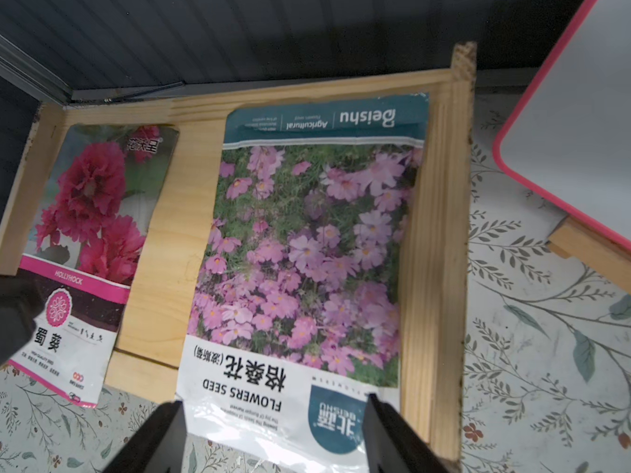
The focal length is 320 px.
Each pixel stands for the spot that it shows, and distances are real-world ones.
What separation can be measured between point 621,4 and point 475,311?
0.776 feet

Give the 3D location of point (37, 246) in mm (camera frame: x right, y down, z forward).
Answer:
(-214, 7, 218)

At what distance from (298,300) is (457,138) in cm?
9.9

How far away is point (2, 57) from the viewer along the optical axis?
517mm

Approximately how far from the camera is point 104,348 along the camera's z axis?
18.1 centimetres

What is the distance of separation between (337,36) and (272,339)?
39.4 centimetres

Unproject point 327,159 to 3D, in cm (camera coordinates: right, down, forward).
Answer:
(0.5, -3.8, 16.8)

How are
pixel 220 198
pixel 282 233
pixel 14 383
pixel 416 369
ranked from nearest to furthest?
pixel 416 369
pixel 282 233
pixel 220 198
pixel 14 383

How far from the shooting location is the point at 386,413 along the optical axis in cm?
9.2

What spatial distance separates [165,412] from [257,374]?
7.8 cm

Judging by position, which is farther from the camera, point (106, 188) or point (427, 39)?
point (427, 39)

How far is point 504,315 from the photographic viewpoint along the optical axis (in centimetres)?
33.2

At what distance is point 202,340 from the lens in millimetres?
165

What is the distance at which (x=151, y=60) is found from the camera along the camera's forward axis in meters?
0.511

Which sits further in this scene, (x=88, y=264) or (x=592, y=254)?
(x=592, y=254)

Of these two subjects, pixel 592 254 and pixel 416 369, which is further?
pixel 592 254

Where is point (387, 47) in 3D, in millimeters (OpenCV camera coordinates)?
(89, -226, 420)

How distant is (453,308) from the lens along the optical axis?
0.431 ft

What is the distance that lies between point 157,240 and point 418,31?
1.225 feet

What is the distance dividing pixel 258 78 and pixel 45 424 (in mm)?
607

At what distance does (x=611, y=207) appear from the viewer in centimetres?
27.0

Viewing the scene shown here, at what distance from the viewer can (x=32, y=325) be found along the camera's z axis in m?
0.110

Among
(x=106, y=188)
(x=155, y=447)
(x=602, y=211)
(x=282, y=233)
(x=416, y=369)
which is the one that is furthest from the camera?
(x=602, y=211)
